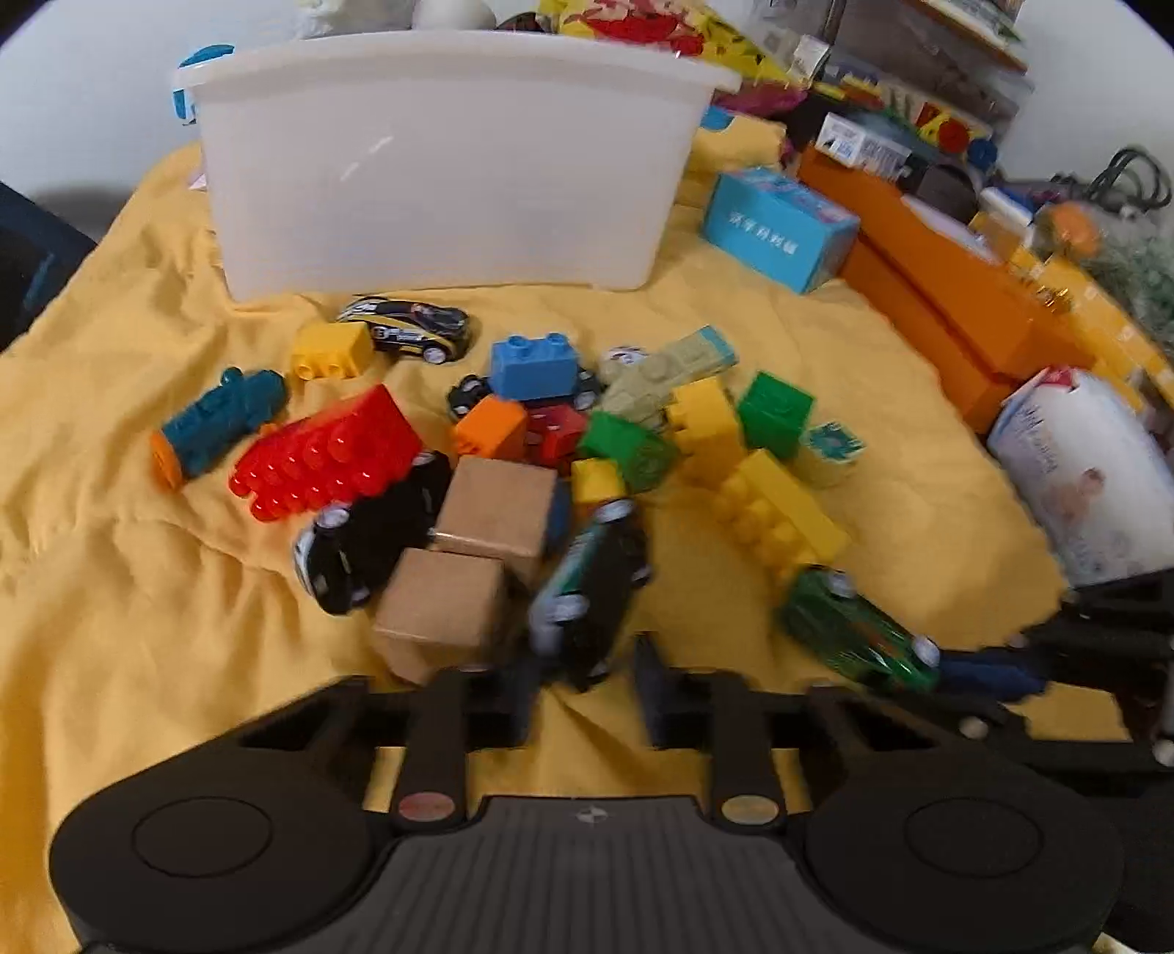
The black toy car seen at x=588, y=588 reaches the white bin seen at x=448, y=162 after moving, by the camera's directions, 6.3 cm to the left, 18.0 cm up and 6.5 cm forward.
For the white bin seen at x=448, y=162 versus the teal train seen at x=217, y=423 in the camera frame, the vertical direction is up.
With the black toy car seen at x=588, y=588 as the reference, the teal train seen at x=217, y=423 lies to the left in the picture.
